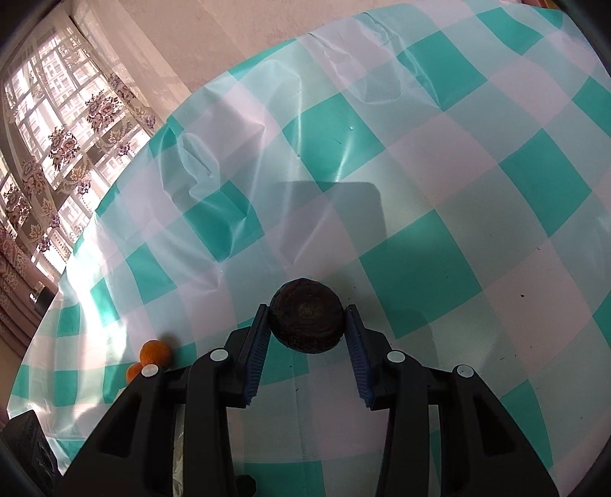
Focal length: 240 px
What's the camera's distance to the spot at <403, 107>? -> The camera is 133 mm from the spot at <403, 107>.
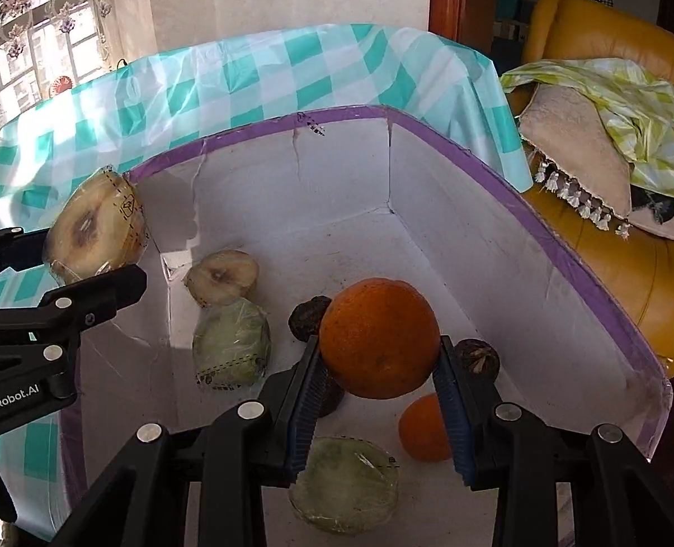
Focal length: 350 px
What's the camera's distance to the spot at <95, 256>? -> The camera is 125 mm from the spot at <95, 256>.
